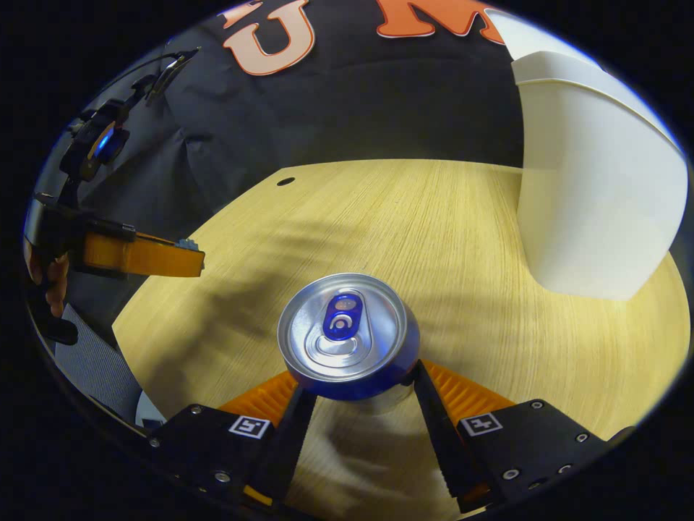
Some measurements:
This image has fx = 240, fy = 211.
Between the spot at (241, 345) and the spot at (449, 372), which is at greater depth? the spot at (241, 345)
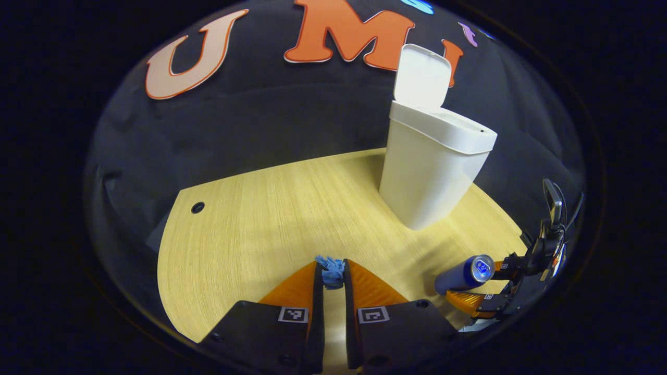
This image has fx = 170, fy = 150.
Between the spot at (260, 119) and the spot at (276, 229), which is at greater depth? the spot at (260, 119)
